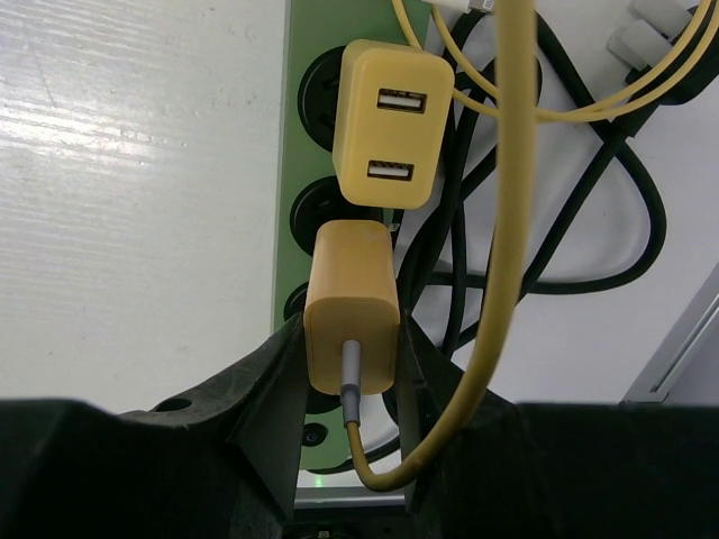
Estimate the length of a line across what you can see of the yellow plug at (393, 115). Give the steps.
Real size: about 4.0 cm
Opposite edges: (383, 206), (401, 47)
Apparent size = sqrt((401 - 383)^2 + (206 - 47)^2) = 160 px
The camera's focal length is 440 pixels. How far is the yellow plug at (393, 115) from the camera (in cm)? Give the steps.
Depth = focal length * real size / apparent size = 440 * 4.0 / 160 = 11.0 cm
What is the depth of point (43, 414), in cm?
3.4
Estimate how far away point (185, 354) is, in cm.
23.1
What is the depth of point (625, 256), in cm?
25.3
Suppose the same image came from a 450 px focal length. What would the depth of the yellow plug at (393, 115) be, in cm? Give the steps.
Depth = focal length * real size / apparent size = 450 * 4.0 / 160 = 11.2 cm
